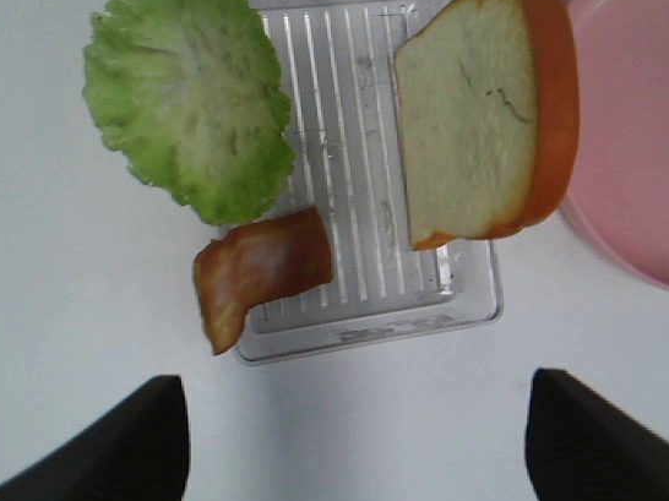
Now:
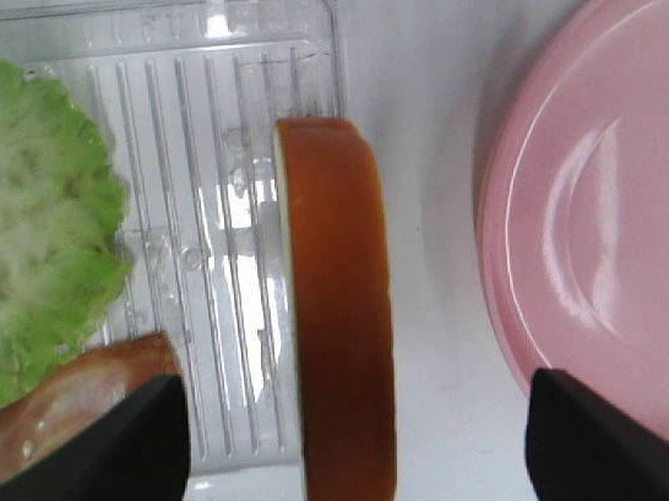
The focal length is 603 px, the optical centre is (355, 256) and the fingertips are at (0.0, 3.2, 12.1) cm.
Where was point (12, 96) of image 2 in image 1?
[239, 18]
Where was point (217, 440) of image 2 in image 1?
[354, 289]
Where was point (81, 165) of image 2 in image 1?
[268, 78]
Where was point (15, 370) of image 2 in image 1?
[242, 205]
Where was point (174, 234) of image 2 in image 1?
[322, 135]
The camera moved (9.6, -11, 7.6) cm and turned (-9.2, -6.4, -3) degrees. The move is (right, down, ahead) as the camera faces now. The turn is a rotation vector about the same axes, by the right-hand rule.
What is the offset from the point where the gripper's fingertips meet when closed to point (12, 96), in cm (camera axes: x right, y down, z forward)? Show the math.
In image 1: (239, 18)
Lens distortion: small
With the camera's turn undone = (239, 18) rotated by (9.2, 6.4, 3) degrees = (317, -103)
Parallax in x = 317 - 12 = 305 px
Pixels from centre = 317 - 355 = -38 px
Depth = (focal length × move right - pixels from centre × move ahead) / parallax = (603 × 9.6 - (-38) × 7.6) / 305 = (5788.8 - (-288.8)) / 305 = 6077.6 / 305 = 19.9 cm
Right of the camera = (x - centre x) × depth / focal length = (12 - 355) × 19.9 / 603 = -11.3 cm
Down from the camera = (y - centre y) × depth / focal length = (96 - 256) × 19.9 / 603 = -5.3 cm
Offset = (right, down, depth) - fingertips = (-11.3, -5.3, 19.9) - (0.0, 3.2, 12.1) = (-11.3, -8.5, 7.8) cm
Between the fingers? no
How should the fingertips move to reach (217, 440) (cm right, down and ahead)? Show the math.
In image 1: (354, 289)
Lens distortion: small
With the camera's turn undone = (354, 289) rotated by (9.2, 6.4, 3) degrees = (423, 193)
Parallax in y = 193 - 440 = -247 px
Pixels from centre = 193 - 256 = -63 px
Depth = (focal length × move down - pixels from centre × move ahead) / parallax = (603 × (-11) - (-63) × 7.6) / (-247) = (-6633 - (-478.8)) / (-247) = -6154.2 / (-247) = 24.9 cm
Right of the camera = (x - centre x) × depth / focal length = (217 - 355) × 24.9 / 603 = -5.7 cm
Down from the camera = (y - centre y) × depth / focal length = (440 - 256) × 24.9 / 603 = 7.6 cm
Offset = (right, down, depth) - fingertips = (-5.7, 7.6, 24.9) - (0.0, 3.2, 12.1) = (-5.7, 4.4, 12.8) cm
Between the fingers? no
